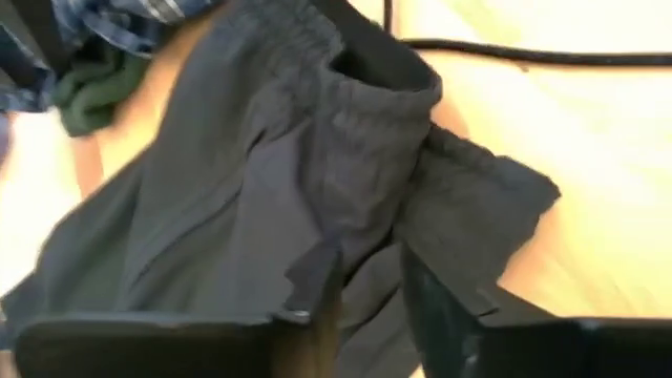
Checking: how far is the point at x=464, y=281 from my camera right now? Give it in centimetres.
7.2 cm
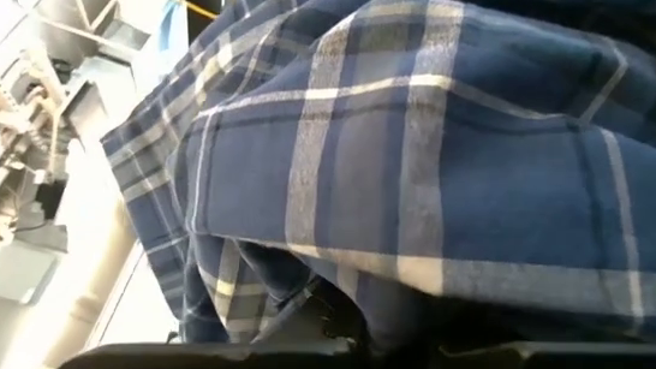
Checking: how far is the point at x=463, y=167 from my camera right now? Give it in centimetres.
6.4 cm
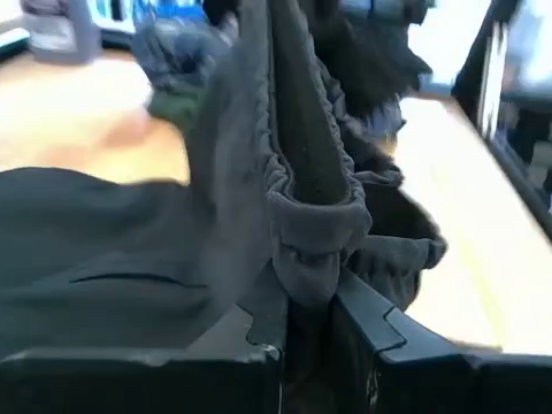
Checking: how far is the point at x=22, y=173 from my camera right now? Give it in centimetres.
31.4 cm
